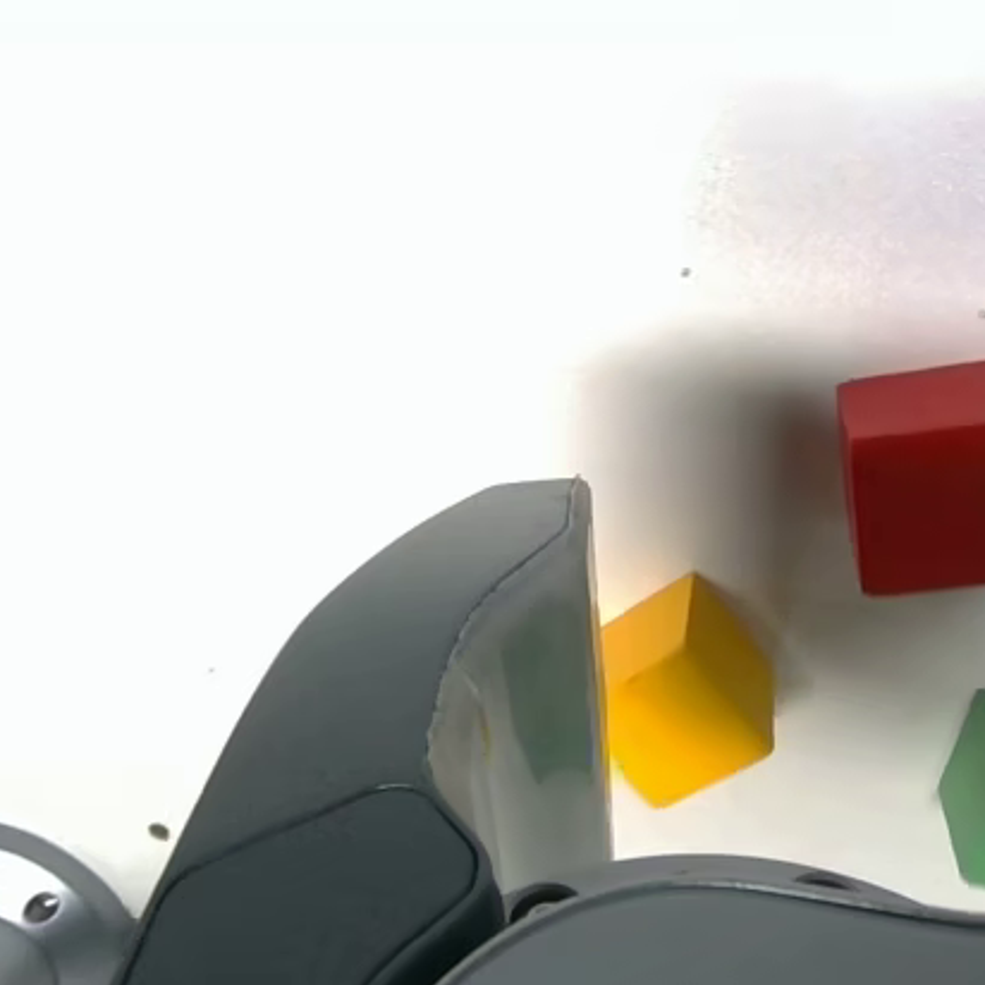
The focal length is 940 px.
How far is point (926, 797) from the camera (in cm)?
29.3
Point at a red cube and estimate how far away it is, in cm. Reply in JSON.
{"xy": [945, 474], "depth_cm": 19.9}
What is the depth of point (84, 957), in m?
0.38
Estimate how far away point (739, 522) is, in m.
0.26
